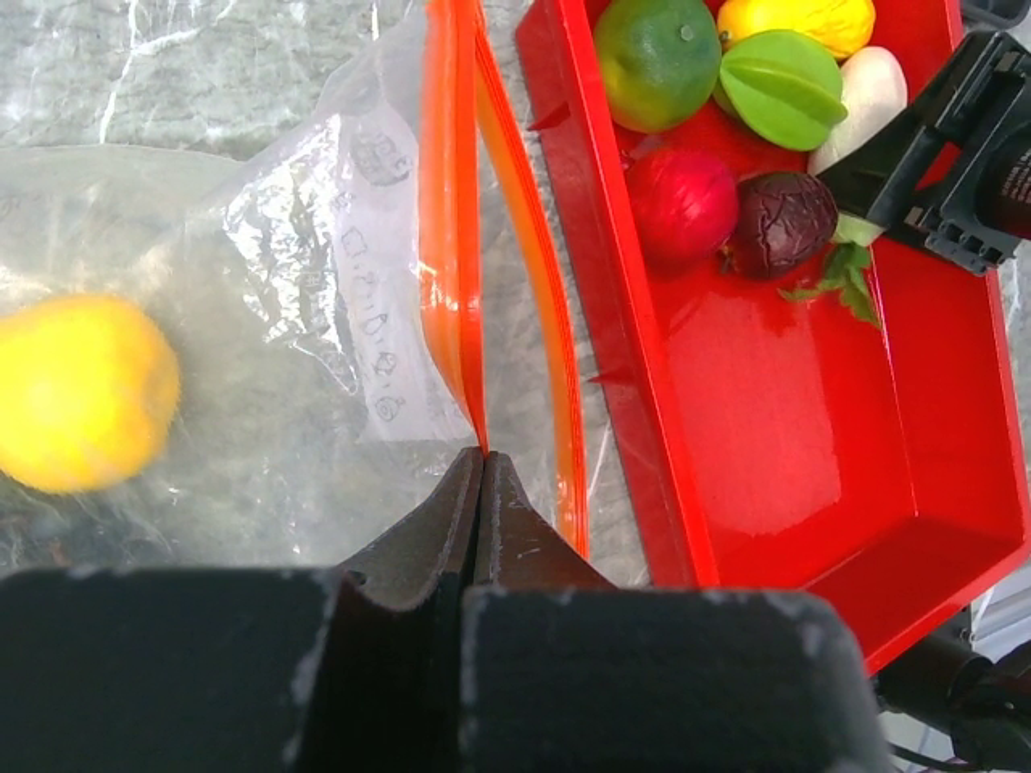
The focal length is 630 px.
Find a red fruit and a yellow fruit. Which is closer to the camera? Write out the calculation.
Red fruit: at (682, 189), depth ≈ 34.0 cm
Yellow fruit: at (87, 366), depth ≈ 22.1 cm
Comparison: 22.1 < 34.0
Closer: yellow fruit
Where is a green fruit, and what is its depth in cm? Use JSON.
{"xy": [778, 76], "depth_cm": 36.0}
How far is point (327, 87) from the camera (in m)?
0.303
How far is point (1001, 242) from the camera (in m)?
0.350
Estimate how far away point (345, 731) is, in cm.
4.1
